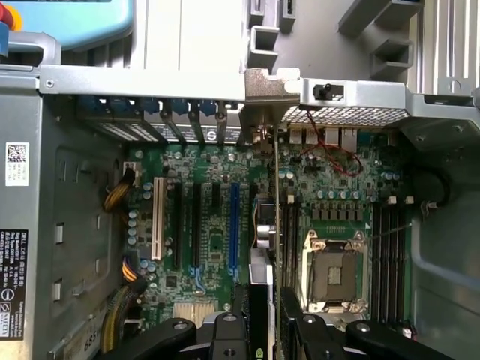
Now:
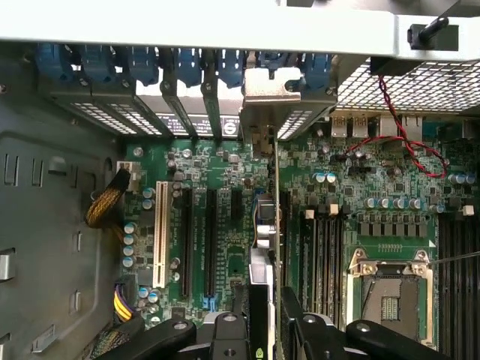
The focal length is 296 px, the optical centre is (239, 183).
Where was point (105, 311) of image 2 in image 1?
[115, 276]
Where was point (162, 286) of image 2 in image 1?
[158, 258]
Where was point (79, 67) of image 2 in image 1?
[104, 101]
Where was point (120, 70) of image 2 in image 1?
[133, 102]
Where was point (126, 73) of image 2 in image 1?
[137, 105]
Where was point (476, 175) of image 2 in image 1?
[402, 173]
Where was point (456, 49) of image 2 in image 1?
[342, 99]
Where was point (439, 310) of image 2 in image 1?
[371, 276]
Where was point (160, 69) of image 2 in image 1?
[160, 102]
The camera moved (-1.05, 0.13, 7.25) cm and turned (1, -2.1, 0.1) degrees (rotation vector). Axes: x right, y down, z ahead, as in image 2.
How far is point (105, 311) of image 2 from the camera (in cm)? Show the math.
Match in image 1: (115, 276)
Lens distortion: small
Without the rotation = (115, 276) rotated by (-1, 2.1, -0.1) degrees = (127, 281)
Parallax in y = 281 - 311 = -30 px
Pixels from centre = 281 - 183 = 98 px
Depth = (focal length * move down - pixels from centre * move ahead) / parallax = (296 * 0.13 - 98 * 7.25) / (-30) = (38.48 - 710.5) / (-30) = -672.02 / (-30) = 22.4 cm
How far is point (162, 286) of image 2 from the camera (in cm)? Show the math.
Match in image 1: (158, 258)
Lens distortion: small
Without the rotation = (158, 258) rotated by (-1, 2.1, -0.1) degrees = (169, 263)
Parallax in y = 263 - 286 = -23 px
Pixels from centre = 263 - 183 = 80 px
Depth = (focal length * move down - pixels from centre * move ahead) / parallax = (296 * 0.13 - 80 * 7.25) / (-23) = (38.48 - 580) / (-23) = -541.52 / (-23) = 23.5 cm
